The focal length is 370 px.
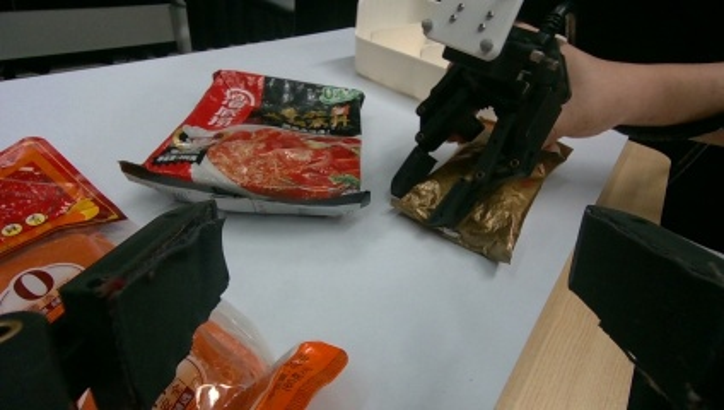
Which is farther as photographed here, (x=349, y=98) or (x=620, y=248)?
(x=349, y=98)

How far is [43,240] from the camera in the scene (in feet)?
0.635

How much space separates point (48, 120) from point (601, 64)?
1.465 feet

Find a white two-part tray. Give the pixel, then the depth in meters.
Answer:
(385,58), 0.455 meters

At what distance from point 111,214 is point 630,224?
252 mm

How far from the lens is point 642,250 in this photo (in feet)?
0.228

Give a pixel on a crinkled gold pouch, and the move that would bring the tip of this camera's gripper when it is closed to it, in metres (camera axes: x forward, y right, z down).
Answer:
[499,216], offset (0.133, 0.082, 0.000)

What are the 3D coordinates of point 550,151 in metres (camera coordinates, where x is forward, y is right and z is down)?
(0.292, 0.149, -0.043)

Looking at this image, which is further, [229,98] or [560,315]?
[229,98]

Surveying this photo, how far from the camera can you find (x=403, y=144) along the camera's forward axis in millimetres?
368

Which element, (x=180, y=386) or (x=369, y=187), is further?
(x=369, y=187)

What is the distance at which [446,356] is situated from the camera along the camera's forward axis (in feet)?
0.625

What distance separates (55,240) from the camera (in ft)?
0.629

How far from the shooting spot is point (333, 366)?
0.510 ft

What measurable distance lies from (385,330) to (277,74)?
37.9cm

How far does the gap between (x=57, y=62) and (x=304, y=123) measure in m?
1.788

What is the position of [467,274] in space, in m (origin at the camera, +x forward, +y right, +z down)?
(0.239, 0.068, 0.044)

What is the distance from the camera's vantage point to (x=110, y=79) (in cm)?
39.4

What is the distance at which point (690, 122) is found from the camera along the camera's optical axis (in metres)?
0.302

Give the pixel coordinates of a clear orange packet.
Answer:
[258, 369]
